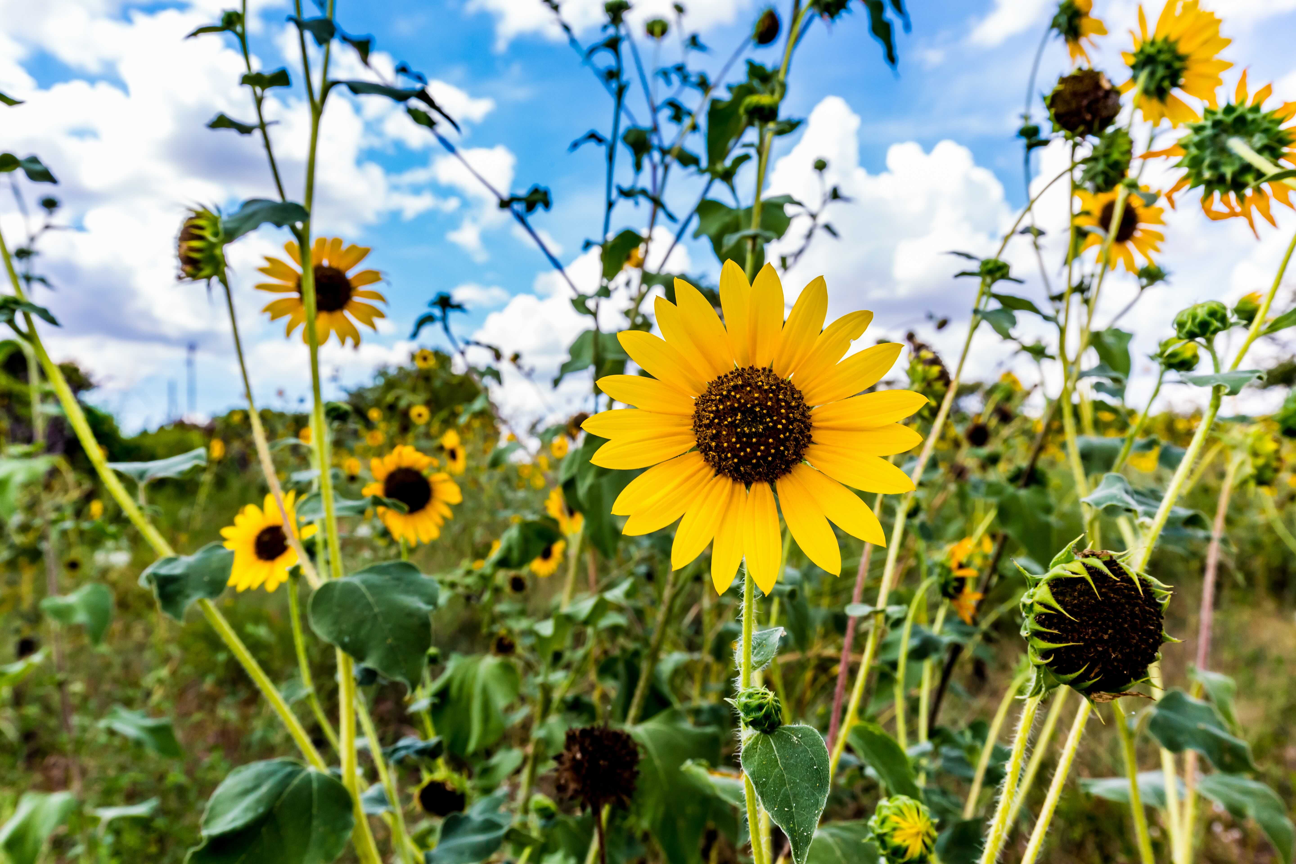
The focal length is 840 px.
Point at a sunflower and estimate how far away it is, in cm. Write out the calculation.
Pixel: (753, 426)
Edges: (585, 421), (919, 439)
Size in the image = √((919 − 585)² + (439 − 421)²) = 334 px
Real size ≈ 10.2 cm
Depth = focal length × real size ÷ size in the image = 840 × 10.2 ÷ 334 = 25.7 cm
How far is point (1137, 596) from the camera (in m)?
0.20
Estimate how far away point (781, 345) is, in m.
0.26
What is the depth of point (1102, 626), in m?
0.20
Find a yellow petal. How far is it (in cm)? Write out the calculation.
Pixel: (869, 410)
Edges: (810, 420), (927, 399)
Size in the image = √((927 − 810)² + (420 − 399)²) = 119 px
Real size ≈ 3.5 cm
Depth = focal length × real size ÷ size in the image = 840 × 3.5 ÷ 119 = 24.7 cm
